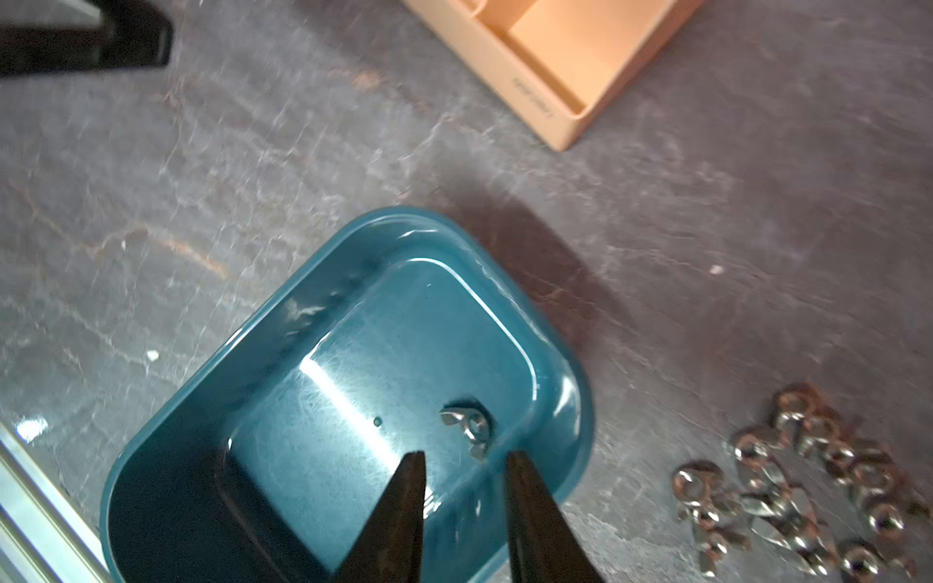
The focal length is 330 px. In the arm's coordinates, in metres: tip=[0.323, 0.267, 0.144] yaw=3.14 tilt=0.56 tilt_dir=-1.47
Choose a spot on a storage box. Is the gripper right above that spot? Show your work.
Storage box: at (273, 343)
Going straight down, the gripper lands at: (474, 384)
Offset right in the image ≈ -0.120 m
Offset up in the image ≈ 0.028 m
Image right, in the arm's axes = (cos(yaw), sin(yaw)) = (cos(3.14), sin(3.14)) = (-1.000, 0.002)
Image up, in the arm's axes = (-sin(yaw), cos(yaw)) = (-0.002, -1.000)
Move = offset right × image right + offset up × image up = -0.120 × (-1.000, 0.002) + 0.028 × (-0.002, -1.000) = (0.120, -0.028) m
Target = tip + move = (0.323, 0.267) + (0.120, -0.028) = (0.443, 0.239) m
Length of the move = √(0.120² + (-0.028)²) = 0.123 m
Lined up (within 0.02 m)? 0.123 ≥ 0.02, so no
